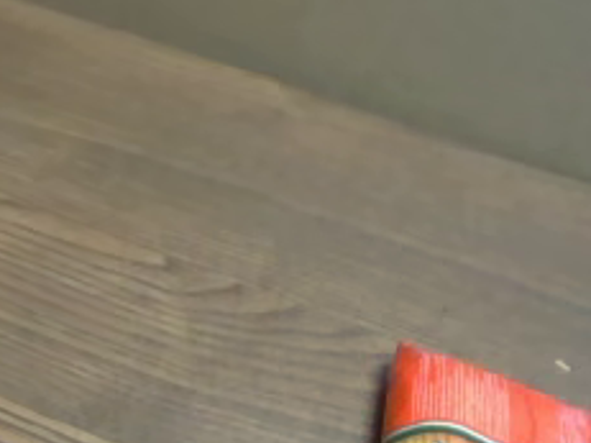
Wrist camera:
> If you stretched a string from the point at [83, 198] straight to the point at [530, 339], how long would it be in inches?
9.4 in.
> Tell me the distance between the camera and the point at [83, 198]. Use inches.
16.7 in.
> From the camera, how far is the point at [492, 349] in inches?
17.1 in.
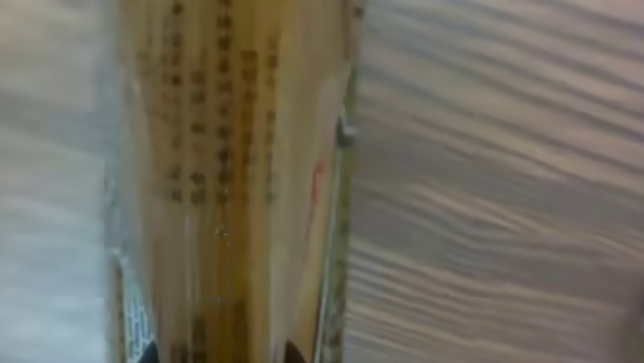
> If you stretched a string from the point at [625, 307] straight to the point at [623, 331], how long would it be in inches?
0.3 in.
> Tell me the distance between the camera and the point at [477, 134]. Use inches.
7.4 in.
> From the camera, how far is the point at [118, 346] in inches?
8.0 in.
